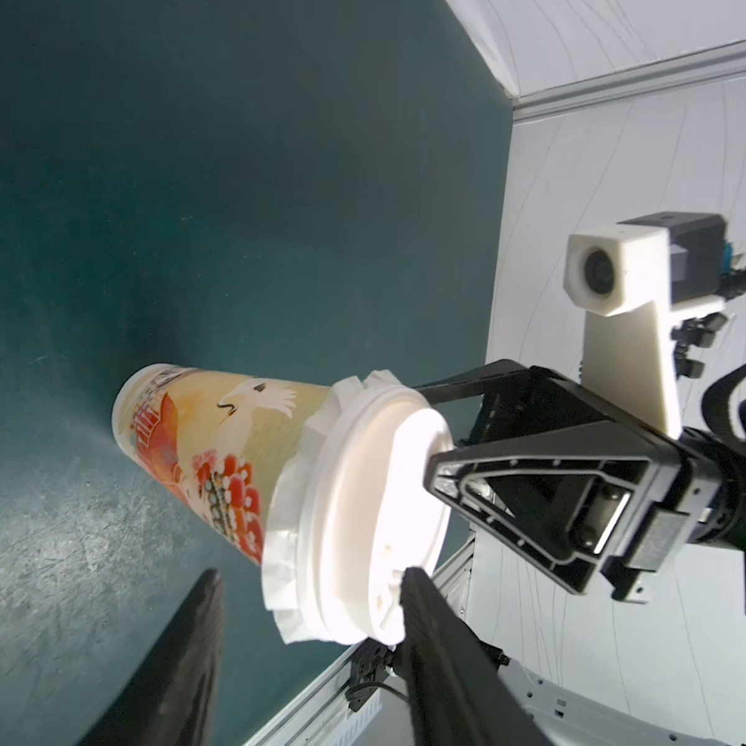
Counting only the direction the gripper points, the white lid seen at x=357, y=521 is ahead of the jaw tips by 3.2 cm.
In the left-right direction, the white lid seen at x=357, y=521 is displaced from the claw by 1.4 cm right.
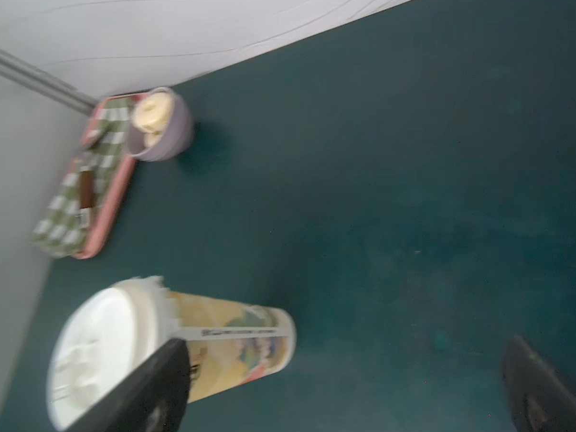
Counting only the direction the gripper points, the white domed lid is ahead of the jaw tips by 8.8 cm.
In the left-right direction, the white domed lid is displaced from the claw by 17.6 cm left.
